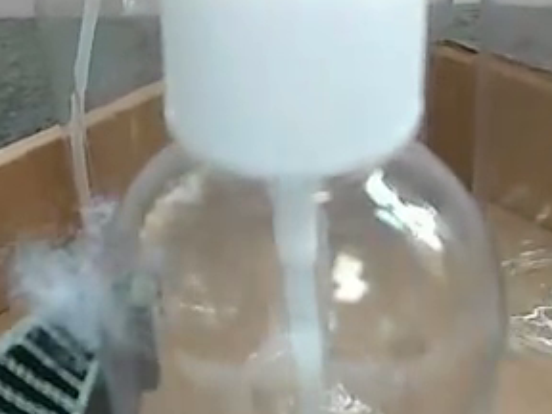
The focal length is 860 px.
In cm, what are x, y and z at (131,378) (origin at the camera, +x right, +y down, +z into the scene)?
(-1.5, 1.8, 9.0)

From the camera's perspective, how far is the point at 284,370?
8.6 centimetres

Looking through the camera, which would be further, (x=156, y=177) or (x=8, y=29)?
(x=8, y=29)

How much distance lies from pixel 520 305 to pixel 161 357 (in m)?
0.133

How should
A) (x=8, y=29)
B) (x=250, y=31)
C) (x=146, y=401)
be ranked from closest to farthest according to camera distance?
(x=250, y=31), (x=146, y=401), (x=8, y=29)

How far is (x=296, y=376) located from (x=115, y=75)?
96mm

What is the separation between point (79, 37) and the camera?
165 mm

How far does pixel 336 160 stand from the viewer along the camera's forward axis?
75mm

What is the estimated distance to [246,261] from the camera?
81 mm

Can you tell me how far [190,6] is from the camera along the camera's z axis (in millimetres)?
70

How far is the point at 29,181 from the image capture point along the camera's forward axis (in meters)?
0.204

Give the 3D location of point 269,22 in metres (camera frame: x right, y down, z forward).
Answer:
(0.000, -0.015, 0.068)

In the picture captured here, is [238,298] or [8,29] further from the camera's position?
[8,29]

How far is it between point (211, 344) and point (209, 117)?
0.023 metres

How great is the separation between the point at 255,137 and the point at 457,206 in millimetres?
29

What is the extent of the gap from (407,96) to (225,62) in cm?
1.7

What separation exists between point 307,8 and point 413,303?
0.034 m

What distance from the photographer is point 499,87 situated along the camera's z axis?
166 millimetres

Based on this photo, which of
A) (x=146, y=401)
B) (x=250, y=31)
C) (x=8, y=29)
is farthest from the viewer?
(x=8, y=29)

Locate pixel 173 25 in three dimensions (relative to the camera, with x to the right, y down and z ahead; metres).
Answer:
(-0.009, -0.015, 0.072)

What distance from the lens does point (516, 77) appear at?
16.2 cm

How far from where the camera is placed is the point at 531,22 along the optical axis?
0.503 feet

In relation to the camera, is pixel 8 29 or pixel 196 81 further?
pixel 8 29
